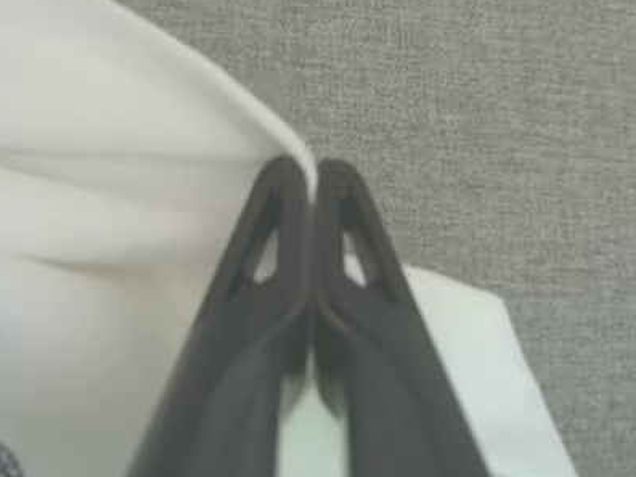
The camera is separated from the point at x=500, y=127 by 15.8 cm.
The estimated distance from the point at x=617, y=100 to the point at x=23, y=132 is 11.8 cm.
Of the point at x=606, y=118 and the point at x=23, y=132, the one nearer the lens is the point at x=23, y=132.
